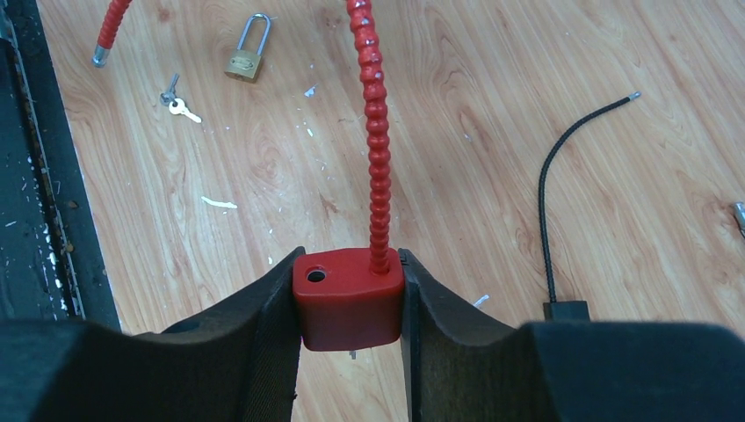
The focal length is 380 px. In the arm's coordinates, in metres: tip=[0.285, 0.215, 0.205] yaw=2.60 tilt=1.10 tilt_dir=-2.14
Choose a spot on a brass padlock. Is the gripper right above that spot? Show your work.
Brass padlock: pixel (246, 54)
Where the gripper would land: (354, 258)
Offset right in the picture ≈ -0.103 m
Offset up in the picture ≈ 0.214 m
Picture right, in the arm's axes = (cos(yaw), sin(yaw)) = (cos(2.60), sin(2.60)) = (-0.857, 0.516)
Picture up, in the arm's axes = (-sin(yaw), cos(yaw)) = (-0.516, -0.857)
Move = offset right * picture right + offset up * picture up = -0.103 * (-0.857, 0.516) + 0.214 * (-0.516, -0.857) = (-0.022, -0.237) m
New position = tip + move = (0.285, 0.215) + (-0.022, -0.237) = (0.263, -0.022) m
Distance to move = sqrt((-0.022)^2 + (-0.237)^2) = 0.238 m
Lined up (within 0.02 m)? 0.238 >= 0.02, so no
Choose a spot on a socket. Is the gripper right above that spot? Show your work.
Socket: pixel (314, 275)
Where the gripper would land: (354, 258)
Offset right in the picture ≈ -0.012 m
Offset up in the picture ≈ -0.009 m
Picture right, in the arm's axes = (cos(yaw), sin(yaw)) = (cos(2.60), sin(2.60)) = (-0.857, 0.516)
Picture up, in the arm's axes = (-sin(yaw), cos(yaw)) = (-0.516, -0.857)
Move = offset right * picture right + offset up * picture up = -0.012 * (-0.857, 0.516) + (-0.009) * (-0.516, -0.857) = (0.015, 0.002) m
New position = tip + move = (0.285, 0.215) + (0.015, 0.002) = (0.300, 0.217) m
Distance to move = sqrt(0.015^2 + 0.002^2) = 0.015 m
Lined up (within 0.02 m)? 0.015 < 0.02, so yes
